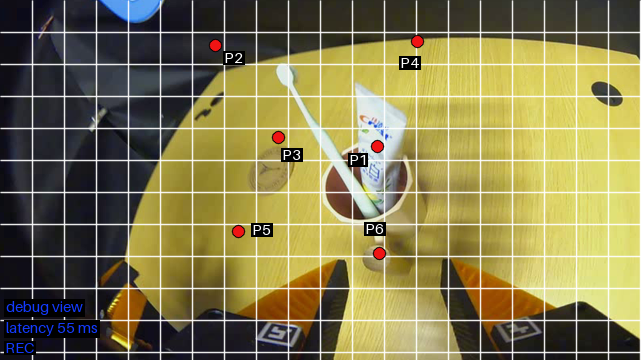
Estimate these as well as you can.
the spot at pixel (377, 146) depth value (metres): 0.168
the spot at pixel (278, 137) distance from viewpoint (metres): 0.449
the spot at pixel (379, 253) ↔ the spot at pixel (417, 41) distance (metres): 0.428
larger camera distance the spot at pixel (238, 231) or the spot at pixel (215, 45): spot at pixel (215, 45)
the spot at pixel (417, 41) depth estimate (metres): 0.381
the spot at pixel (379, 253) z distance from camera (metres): 0.164
